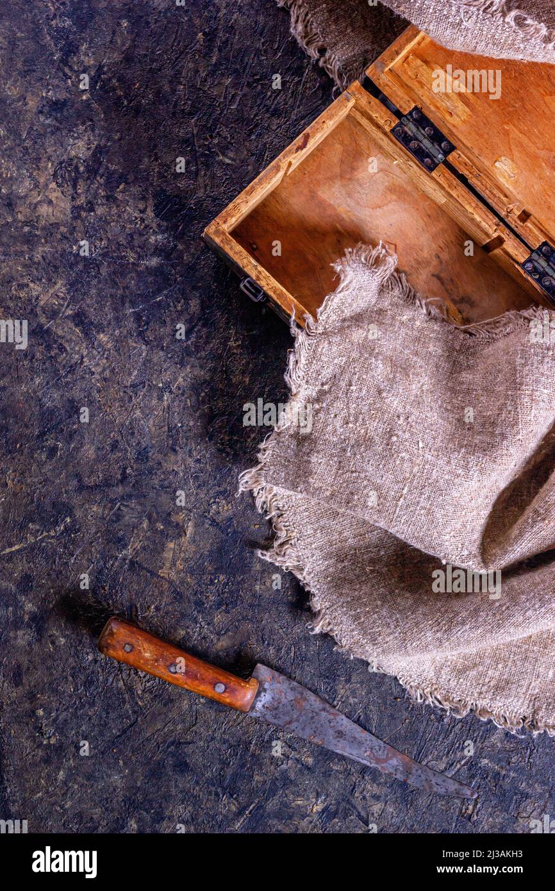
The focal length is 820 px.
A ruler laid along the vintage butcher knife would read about twenty-nine centimetres.
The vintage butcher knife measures three centimetres across.
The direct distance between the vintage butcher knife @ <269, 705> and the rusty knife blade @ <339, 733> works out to six centimetres.
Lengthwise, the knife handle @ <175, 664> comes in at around eleven centimetres.
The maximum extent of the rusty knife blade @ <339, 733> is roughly eighteen centimetres.
